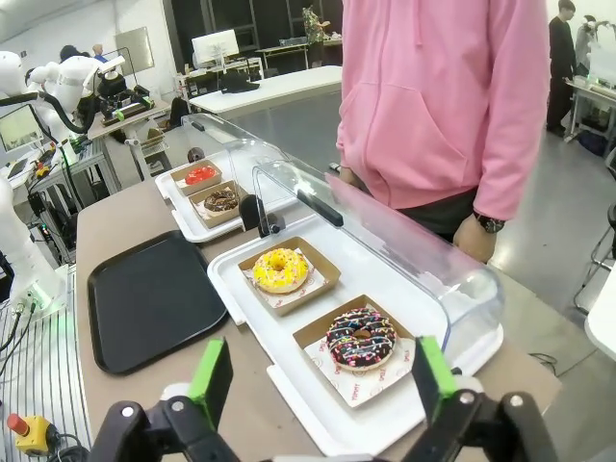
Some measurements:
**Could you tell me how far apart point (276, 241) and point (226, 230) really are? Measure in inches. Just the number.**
5.7

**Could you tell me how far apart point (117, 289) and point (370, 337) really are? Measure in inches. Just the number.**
21.7

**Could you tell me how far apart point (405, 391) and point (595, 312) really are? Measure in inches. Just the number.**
13.1

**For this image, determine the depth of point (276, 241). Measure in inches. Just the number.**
27.0

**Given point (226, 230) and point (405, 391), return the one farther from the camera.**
point (226, 230)

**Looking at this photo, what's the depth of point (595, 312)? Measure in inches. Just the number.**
15.6

